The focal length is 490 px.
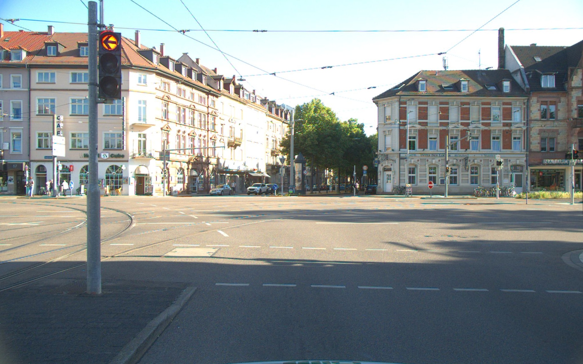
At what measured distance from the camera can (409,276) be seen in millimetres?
7904

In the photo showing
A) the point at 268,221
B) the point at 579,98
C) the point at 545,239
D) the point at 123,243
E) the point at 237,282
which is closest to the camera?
the point at 237,282

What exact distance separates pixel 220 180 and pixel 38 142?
2729 centimetres

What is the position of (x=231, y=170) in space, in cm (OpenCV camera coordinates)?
(-1041, -135, 7885)

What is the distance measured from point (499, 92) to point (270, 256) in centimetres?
5572

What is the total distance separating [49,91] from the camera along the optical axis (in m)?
56.9

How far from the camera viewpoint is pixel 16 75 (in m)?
57.0

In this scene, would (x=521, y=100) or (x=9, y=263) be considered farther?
(x=521, y=100)

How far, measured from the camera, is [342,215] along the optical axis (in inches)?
791

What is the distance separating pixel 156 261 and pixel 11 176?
57.5 meters

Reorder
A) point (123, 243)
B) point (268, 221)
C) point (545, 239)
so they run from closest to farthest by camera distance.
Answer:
point (123, 243) → point (545, 239) → point (268, 221)

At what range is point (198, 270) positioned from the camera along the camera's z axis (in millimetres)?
7839

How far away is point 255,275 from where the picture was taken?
7.64 metres

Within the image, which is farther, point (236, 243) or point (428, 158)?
point (428, 158)

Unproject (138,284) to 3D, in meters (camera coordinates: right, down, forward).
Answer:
(-2.17, 1.38, 6.70)

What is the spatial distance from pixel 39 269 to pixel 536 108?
199 feet

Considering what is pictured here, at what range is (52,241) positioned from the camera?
11.3 metres

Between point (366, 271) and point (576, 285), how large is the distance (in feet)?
10.4

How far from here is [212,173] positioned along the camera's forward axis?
2956 inches

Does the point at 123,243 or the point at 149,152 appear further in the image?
the point at 149,152

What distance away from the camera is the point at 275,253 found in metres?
9.83

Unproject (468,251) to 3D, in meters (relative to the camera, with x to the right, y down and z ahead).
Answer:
(3.78, 1.51, 10.74)

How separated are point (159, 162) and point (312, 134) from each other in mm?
20361
